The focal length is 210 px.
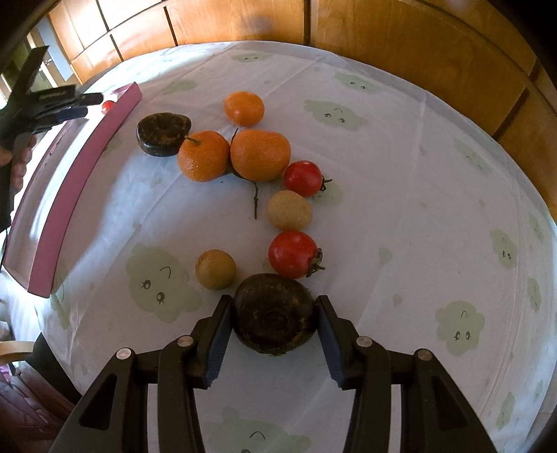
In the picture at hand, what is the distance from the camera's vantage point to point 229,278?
4.48 inches

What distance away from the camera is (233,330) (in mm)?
115

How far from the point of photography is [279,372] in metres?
0.107

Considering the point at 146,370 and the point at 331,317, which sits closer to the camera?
the point at 146,370

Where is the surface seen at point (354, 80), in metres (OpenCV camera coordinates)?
(0.104, -0.211, 0.204)

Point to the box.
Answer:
(87, 163)

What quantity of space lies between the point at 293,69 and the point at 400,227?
0.239 m

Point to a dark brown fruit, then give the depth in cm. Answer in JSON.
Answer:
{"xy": [274, 314], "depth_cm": 9.8}

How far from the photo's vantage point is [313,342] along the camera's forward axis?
11.3 cm

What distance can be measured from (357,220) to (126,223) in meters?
0.176

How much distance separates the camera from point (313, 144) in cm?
16.4

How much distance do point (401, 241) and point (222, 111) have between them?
200 millimetres

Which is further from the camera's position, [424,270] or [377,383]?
[424,270]

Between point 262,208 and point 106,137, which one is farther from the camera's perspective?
point 106,137

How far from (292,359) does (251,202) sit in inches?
4.10

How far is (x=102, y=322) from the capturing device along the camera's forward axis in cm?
11.4

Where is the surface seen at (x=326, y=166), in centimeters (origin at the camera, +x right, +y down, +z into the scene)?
(4.0, -5.9, 15.5)

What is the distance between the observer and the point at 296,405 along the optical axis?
3.87 inches

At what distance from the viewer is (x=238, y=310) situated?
102 mm
